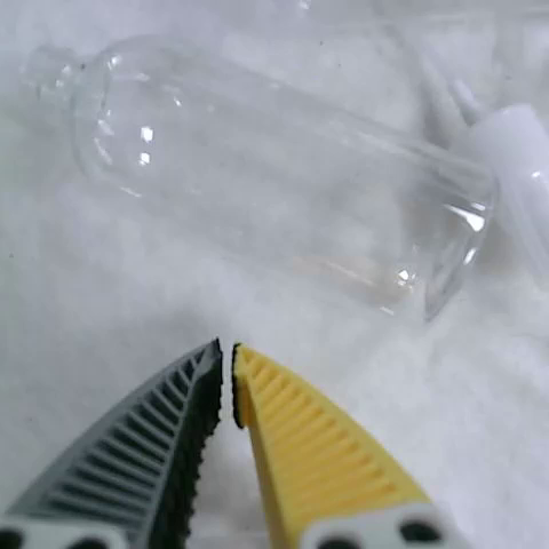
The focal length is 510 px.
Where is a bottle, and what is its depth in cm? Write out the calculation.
Location: (320, 195)
Edge pixels: (23, 72), (472, 258)
Size in the image = √((472 - 23)² + (258 - 72)²) = 486 px
Physical size ≈ 14.2 cm
Distance from the camera = focal length · physical size / size in the image = 510 · 14.2 / 486 = 14.9 cm
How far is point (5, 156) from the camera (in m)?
0.154
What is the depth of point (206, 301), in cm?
14.3
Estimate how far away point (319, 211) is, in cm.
14.5
